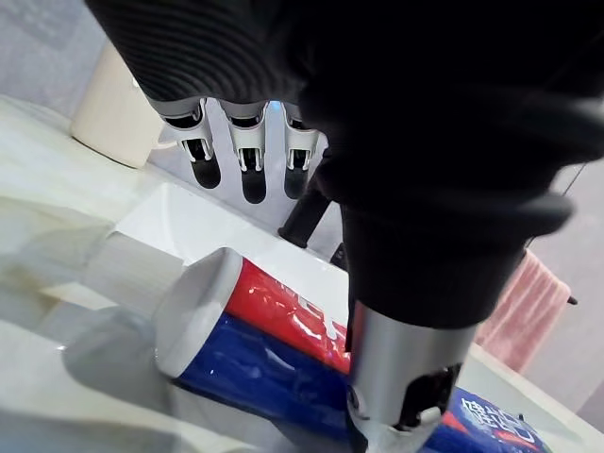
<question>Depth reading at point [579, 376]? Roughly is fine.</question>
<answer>40 in</answer>
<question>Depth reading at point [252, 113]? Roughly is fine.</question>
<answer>5 in</answer>
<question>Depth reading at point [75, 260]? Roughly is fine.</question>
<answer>5 in</answer>
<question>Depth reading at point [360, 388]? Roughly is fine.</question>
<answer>3 in</answer>
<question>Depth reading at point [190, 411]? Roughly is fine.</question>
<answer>4 in</answer>
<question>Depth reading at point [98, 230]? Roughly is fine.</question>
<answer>7 in</answer>
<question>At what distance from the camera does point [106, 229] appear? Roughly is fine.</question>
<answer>7 in</answer>
